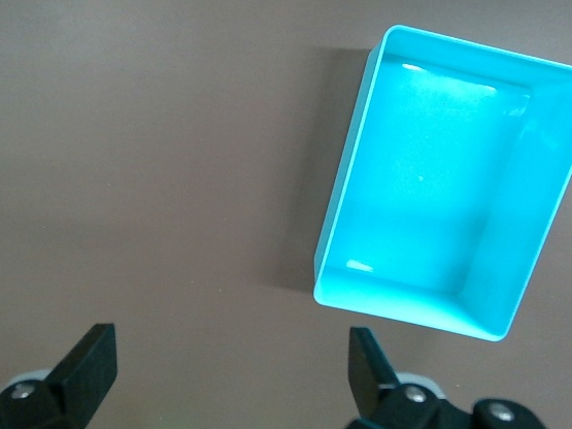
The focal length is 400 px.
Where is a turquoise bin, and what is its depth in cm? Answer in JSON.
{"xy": [451, 184], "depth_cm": 54.1}
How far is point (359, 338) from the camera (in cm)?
13.4
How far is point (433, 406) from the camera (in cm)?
10.0
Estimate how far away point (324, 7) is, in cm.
49.4
